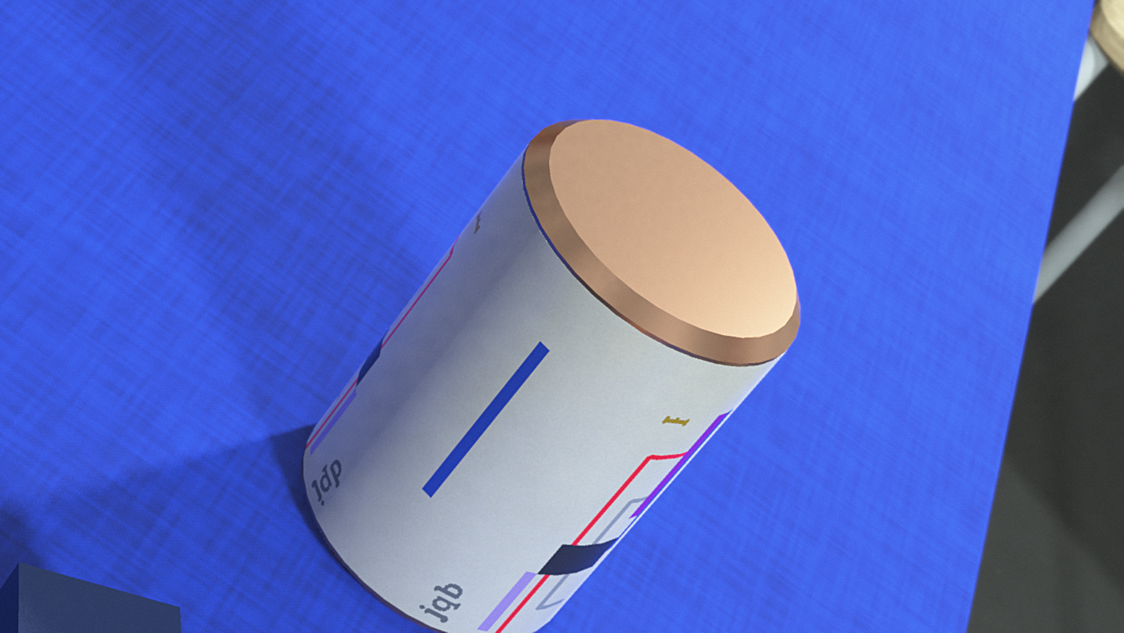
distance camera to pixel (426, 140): 78.2 cm
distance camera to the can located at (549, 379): 58.6 cm
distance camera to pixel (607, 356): 57.9 cm
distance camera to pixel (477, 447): 60.1 cm
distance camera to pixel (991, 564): 239.1 cm
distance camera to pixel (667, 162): 62.0 cm
